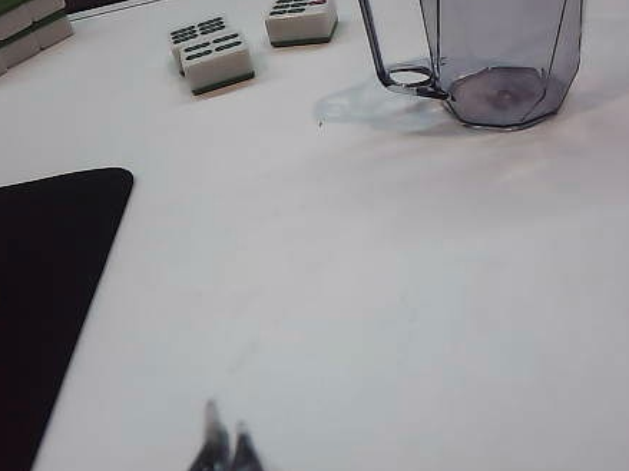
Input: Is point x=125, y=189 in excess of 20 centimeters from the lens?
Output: yes
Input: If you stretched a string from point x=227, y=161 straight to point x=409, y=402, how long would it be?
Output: The distance from point x=227, y=161 to point x=409, y=402 is 18.1 centimeters.
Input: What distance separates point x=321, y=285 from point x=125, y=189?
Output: A string stretched from point x=321, y=285 to point x=125, y=189 would measure 13.8 centimeters.
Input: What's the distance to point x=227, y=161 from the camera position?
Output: The range from the camera to point x=227, y=161 is 35.7 centimeters.
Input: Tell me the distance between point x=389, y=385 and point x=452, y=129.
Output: The real-world distance between point x=389, y=385 and point x=452, y=129 is approximately 15.6 centimeters.
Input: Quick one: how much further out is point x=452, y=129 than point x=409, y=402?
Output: The additional distance from the camera to point x=452, y=129, beyond point x=409, y=402, is 11.1 centimeters.
